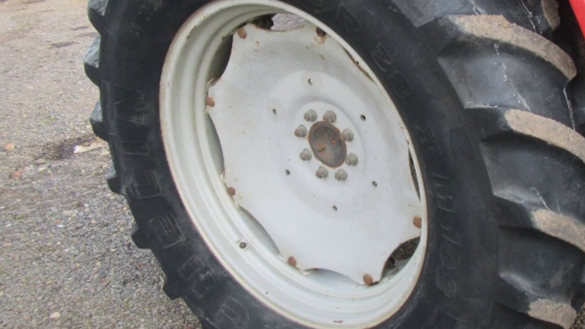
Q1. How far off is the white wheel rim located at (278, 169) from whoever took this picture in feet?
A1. 9.6

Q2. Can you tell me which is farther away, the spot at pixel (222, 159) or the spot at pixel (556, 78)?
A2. spot at pixel (222, 159)

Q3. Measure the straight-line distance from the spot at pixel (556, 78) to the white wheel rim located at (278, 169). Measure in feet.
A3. 3.4

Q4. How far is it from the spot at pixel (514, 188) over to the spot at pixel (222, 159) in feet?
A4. 3.9

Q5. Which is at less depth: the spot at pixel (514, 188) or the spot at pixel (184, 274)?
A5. spot at pixel (514, 188)

